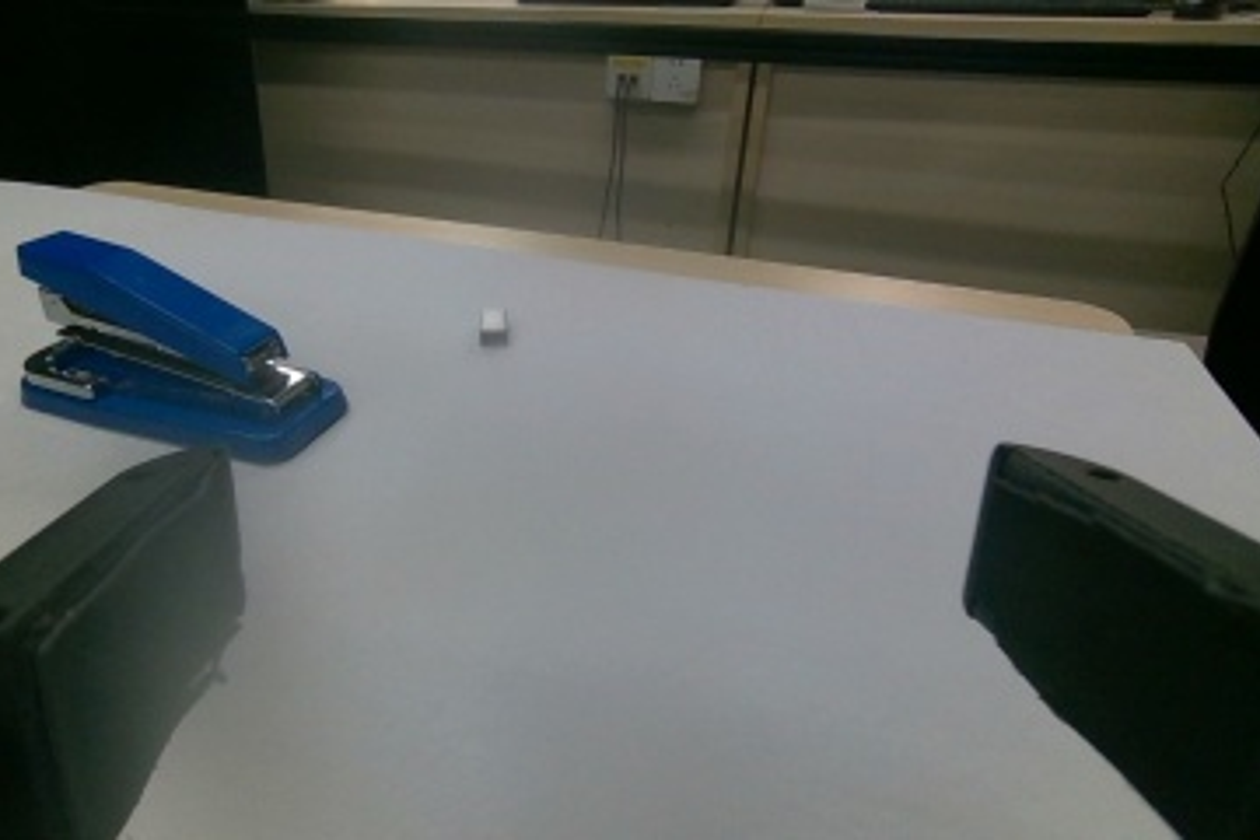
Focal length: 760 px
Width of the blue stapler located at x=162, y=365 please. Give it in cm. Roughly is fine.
6cm

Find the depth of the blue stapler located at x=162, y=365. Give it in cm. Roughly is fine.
29cm

